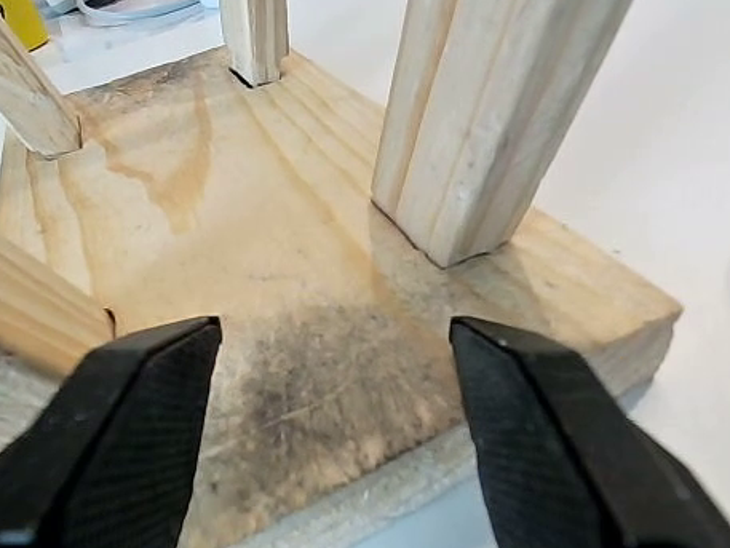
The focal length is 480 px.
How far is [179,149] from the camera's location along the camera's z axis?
196 mm

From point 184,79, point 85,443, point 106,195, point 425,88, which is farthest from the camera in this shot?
point 184,79

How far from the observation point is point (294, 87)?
22.6 centimetres

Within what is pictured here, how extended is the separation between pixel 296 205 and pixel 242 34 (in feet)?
0.400

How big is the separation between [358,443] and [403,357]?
2.2 centimetres

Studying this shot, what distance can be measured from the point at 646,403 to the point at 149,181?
173 millimetres

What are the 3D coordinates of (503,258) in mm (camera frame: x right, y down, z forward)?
(35, -4, 125)

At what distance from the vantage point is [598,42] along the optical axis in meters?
0.101

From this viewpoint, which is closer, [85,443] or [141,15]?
[85,443]

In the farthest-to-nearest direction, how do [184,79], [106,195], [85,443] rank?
[184,79]
[106,195]
[85,443]

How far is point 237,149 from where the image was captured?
0.191m

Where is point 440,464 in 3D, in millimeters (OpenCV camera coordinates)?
(16, 40, 102)

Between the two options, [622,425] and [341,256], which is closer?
[622,425]

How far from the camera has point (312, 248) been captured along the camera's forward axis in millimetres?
137

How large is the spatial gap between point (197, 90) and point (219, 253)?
0.131 m

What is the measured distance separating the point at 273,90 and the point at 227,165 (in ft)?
0.207

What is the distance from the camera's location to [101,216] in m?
0.165

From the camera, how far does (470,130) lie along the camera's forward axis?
0.114 meters

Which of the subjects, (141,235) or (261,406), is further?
(141,235)

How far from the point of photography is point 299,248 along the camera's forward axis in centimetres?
13.8

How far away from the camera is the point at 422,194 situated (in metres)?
0.131

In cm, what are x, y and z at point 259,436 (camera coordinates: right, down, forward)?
(-2.2, 3.4, 9.8)
